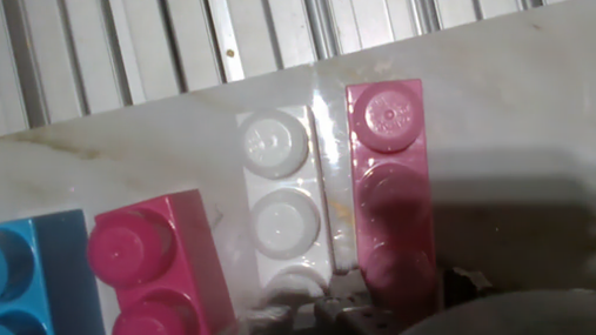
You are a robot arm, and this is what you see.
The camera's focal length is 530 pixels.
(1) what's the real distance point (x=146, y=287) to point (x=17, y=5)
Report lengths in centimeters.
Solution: About 15.1 centimeters.
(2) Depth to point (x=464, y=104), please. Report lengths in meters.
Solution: It's about 0.231 meters away.
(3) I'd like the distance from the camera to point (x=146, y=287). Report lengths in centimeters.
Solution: Around 20.2 centimeters.
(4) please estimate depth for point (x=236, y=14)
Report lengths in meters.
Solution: Approximately 0.243 meters.
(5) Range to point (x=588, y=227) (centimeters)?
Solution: Around 22.6 centimeters.
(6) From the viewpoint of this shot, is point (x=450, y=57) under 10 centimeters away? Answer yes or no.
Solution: No.
